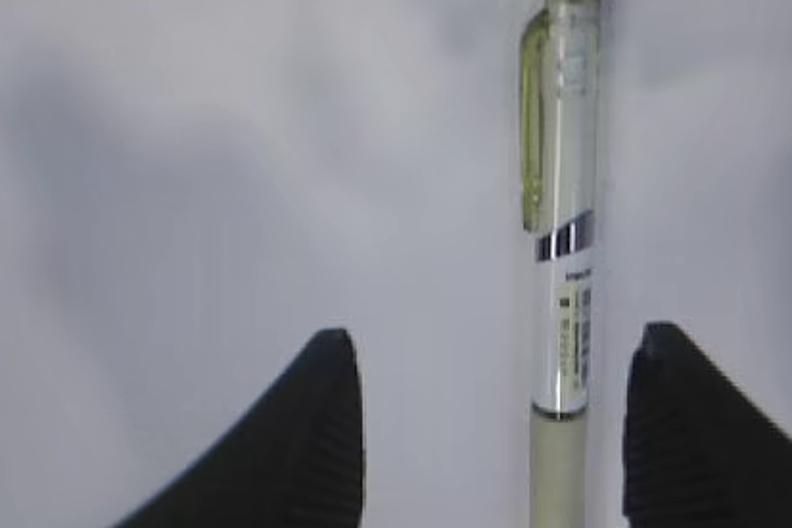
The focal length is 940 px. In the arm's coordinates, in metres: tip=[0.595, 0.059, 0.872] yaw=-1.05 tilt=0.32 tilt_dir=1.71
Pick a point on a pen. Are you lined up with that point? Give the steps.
Pen: pixel (559, 52)
Going straight down, the gripper lands at: (583, 182)
Gap right in the image ~ -0.005 m
Gap up in the image ~ 0.025 m
Image right, in the arm's axes = (cos(yaw), sin(yaw)) = (cos(-1.05), sin(-1.05)) = (0.498, -0.867)
Image up, in the arm's axes = (-sin(yaw), cos(yaw)) = (0.867, 0.498)
Move = gap right * image right + gap up * image up = -0.005 * (0.498, -0.867) + 0.025 * (0.867, 0.498) = (0.019, 0.017) m
New position = tip + move = (0.595, 0.059) + (0.019, 0.017) = (0.614, 0.076) m
Length of the move = sqrt(0.019**2 + 0.017**2) = 0.025 m
Lined up (within 0.02 m)? 0.025 >= 0.02, so no
